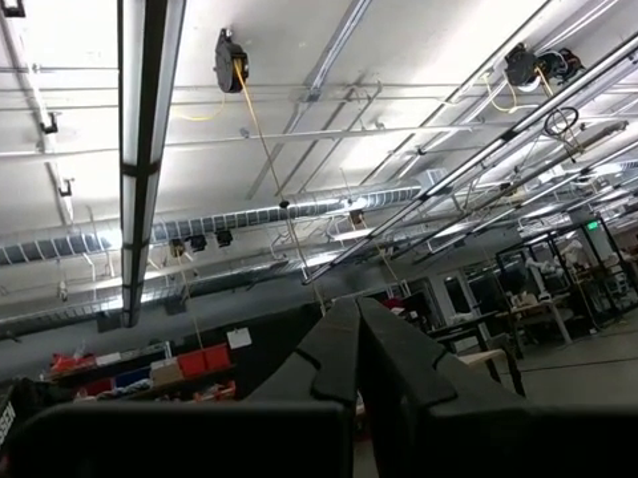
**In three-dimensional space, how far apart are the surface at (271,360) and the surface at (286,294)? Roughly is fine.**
Roughly 0.8 m

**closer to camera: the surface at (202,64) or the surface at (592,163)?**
The surface at (202,64)

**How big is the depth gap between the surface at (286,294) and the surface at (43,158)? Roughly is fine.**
Roughly 2.5 m

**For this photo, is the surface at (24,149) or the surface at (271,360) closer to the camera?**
The surface at (24,149)

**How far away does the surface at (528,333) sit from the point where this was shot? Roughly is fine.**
Roughly 5.5 m

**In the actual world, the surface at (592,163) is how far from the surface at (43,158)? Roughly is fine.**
Roughly 5.7 m

